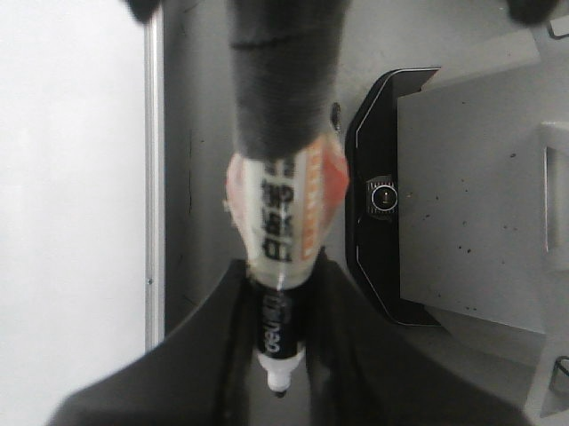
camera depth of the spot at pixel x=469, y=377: 87.2 cm
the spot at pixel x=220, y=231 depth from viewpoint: 90.9 cm
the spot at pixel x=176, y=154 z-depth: 92.1 cm
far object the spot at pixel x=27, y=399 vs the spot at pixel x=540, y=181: The spot at pixel x=540, y=181
